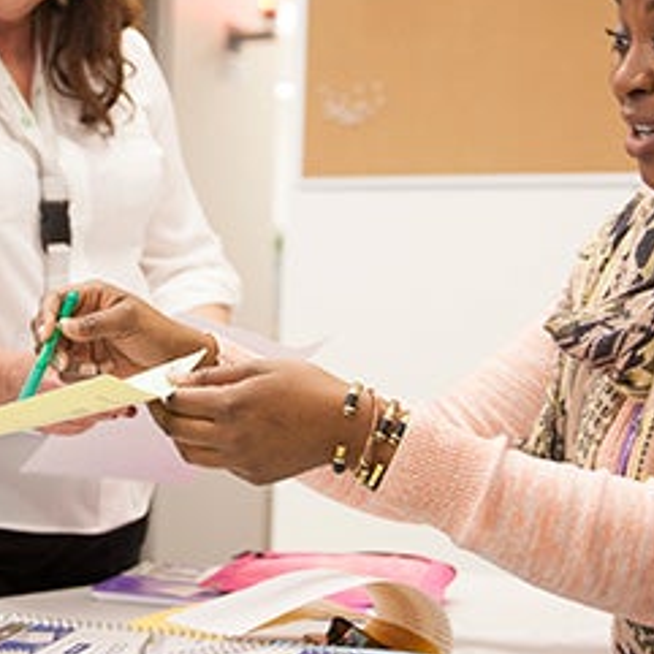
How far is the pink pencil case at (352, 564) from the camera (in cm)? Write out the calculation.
Endpoints: (211, 570), (455, 578)
Actual span ≈ 27.2 cm
Span in pixels = √((455 - 211)² + (578 - 570)²) = 244 px
Focal length ≈ 1770 px
Depth = focal length · actual span / span in pixels = 1770 · 27.2 / 244 = 197.3 cm
